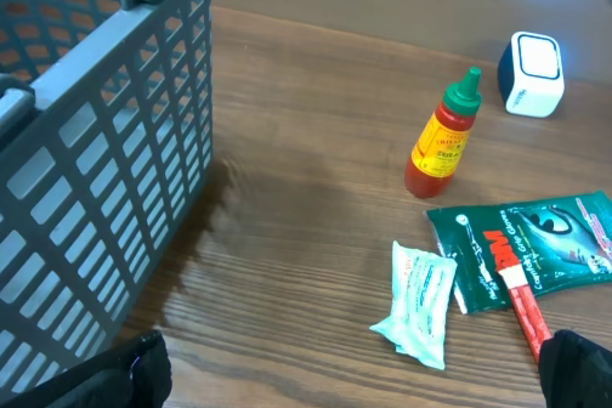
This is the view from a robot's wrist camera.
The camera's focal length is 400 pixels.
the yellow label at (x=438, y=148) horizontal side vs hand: Right
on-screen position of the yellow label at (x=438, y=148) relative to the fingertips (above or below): Above
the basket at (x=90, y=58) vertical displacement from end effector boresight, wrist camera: Up by 0.06 metres
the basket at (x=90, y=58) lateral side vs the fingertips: Left
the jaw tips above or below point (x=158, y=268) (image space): Below
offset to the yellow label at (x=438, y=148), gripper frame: Right by 0.09 metres; down by 0.07 metres; forward by 0.38 metres
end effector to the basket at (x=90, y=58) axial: 0.13 metres
